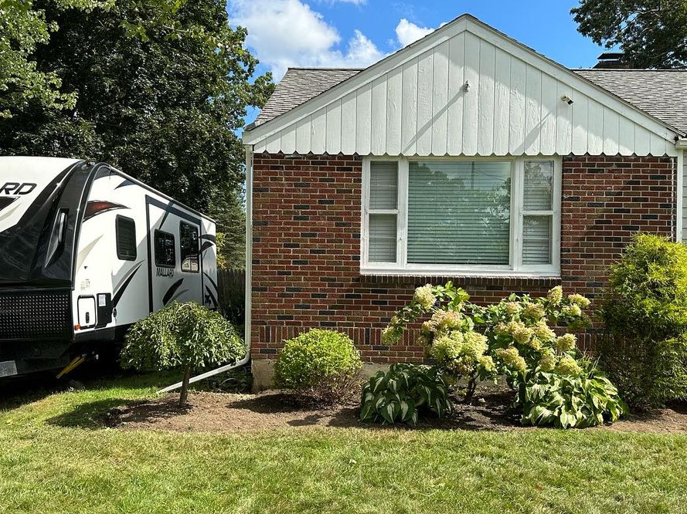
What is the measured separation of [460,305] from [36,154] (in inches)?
560

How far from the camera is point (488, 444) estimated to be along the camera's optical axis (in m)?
4.46

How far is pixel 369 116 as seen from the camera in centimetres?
659

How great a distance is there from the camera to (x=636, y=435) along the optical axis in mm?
4692

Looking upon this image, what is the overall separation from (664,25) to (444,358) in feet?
85.9

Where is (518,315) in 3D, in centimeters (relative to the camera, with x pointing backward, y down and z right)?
(-532, 58, 174)

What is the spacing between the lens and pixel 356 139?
658 centimetres

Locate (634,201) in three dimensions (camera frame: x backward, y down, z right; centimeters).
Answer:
(-641, -65, 345)

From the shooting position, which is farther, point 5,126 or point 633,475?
point 5,126

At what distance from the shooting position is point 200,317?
5.56 m

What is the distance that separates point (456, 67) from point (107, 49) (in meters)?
12.8

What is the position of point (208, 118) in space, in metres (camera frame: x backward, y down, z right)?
(-17.36, -4.39, -4.29)

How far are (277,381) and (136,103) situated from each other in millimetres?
13326

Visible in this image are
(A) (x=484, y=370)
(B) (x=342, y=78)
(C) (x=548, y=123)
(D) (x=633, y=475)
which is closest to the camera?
(D) (x=633, y=475)

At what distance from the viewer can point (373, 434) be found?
480 centimetres

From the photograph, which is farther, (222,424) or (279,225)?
(279,225)

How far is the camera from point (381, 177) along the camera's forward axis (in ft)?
22.0

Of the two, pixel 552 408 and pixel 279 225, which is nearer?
pixel 552 408

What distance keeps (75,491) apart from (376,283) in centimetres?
384

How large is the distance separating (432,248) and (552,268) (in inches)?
57.0

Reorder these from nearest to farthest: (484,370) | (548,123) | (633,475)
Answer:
(633,475), (484,370), (548,123)

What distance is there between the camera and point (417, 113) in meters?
6.57

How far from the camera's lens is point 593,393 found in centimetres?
515
